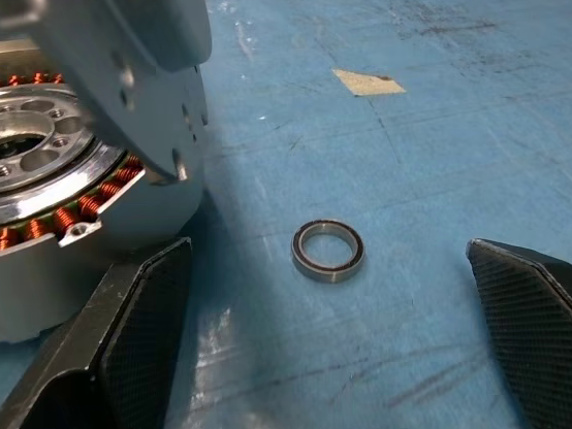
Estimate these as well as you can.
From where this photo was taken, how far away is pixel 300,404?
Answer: 8.8 centimetres
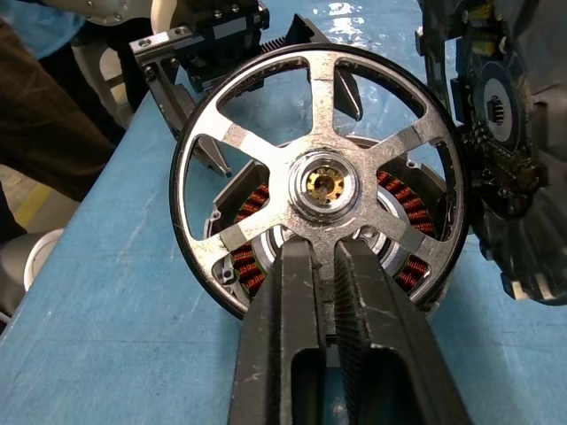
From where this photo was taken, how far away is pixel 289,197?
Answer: 9.6 centimetres
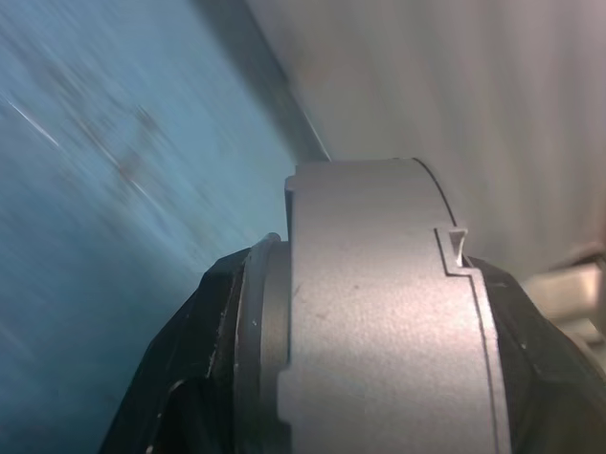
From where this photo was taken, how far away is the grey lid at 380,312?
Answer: 6.3 centimetres
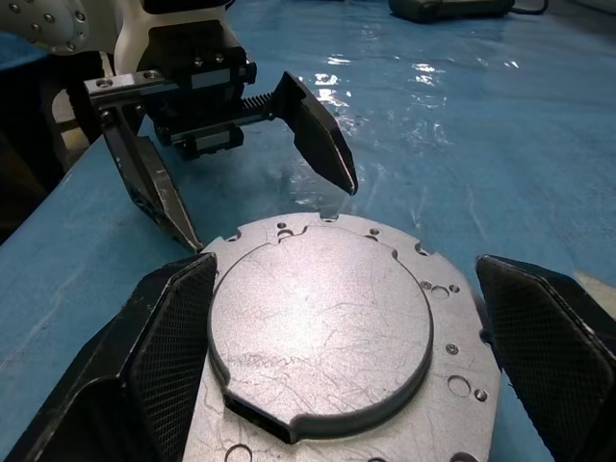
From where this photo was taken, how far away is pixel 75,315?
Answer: 15.1 centimetres
